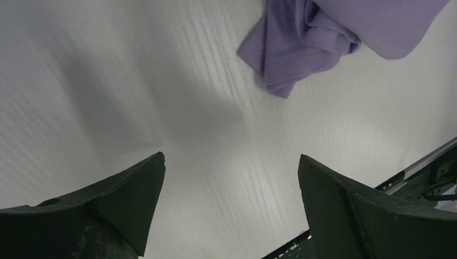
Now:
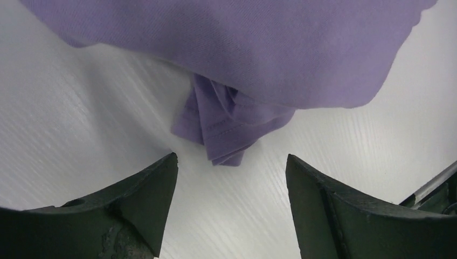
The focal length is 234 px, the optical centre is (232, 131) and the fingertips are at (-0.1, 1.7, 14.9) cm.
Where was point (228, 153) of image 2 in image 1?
[283, 80]
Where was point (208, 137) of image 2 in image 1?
[271, 63]
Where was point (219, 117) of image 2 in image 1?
[284, 46]
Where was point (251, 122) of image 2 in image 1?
[319, 47]
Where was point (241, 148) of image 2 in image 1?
[295, 77]
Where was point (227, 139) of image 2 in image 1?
[287, 67]
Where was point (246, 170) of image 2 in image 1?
[291, 104]
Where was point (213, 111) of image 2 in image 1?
[280, 39]
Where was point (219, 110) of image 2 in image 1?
[287, 37]
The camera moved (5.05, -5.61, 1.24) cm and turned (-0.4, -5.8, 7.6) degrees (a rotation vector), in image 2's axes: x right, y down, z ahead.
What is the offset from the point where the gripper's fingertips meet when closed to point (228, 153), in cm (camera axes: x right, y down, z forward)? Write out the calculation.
Same point in image 1: (283, 80)
Lens distortion: small
Corrected for the turn = (283, 80) rotated by (0.4, 5.8, -7.6) degrees = (301, 69)
Disparity in y = 69 - 153 = -84 px
Pixels from centre = 69 - 131 = -62 px
Depth = (focal length * move down - pixels from centre * move ahead) / disparity = (234 * (-5.61) - (-62) * 1.24) / (-84) = (-1312.74 - (-76.88)) / (-84) = -1235.86 / (-84) = 14.7 cm
Right of the camera = (x - centre x) * depth / focal length = (228 - 232) * 14.7 / 234 = -0.3 cm
Down from the camera = (y - centre y) * depth / focal length = (153 - 131) * 14.7 / 234 = 1.4 cm
From the fingertips = (right, down, depth) - fingertips = (-0.3, 1.4, 14.7) - (-0.1, 1.7, 14.9) = (-0.2, -0.3, -0.2) cm
Between the fingers? yes
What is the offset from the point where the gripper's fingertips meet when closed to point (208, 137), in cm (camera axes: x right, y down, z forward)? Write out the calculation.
Same point in image 1: (271, 63)
Lens distortion: small
Corrected for the turn = (271, 63) rotated by (0.4, 5.8, -7.6) degrees = (286, 54)
Disparity in y = 54 - 137 = -83 px
Pixels from centre = 54 - 131 = -77 px
Depth = (focal length * move down - pixels from centre * move ahead) / disparity = (234 * (-5.61) - (-77) * 1.24) / (-83) = (-1312.74 - (-95.48)) / (-83) = -1217.26 / (-83) = 14.7 cm
Right of the camera = (x - centre x) * depth / focal length = (208 - 232) * 14.7 / 234 = -1.5 cm
Down from the camera = (y - centre y) * depth / focal length = (137 - 131) * 14.7 / 234 = 0.4 cm
From the fingertips = (right, down, depth) - fingertips = (-1.5, 0.4, 14.7) - (-0.1, 1.7, 14.9) = (-1.4, -1.3, -0.2) cm
Between the fingers? maybe
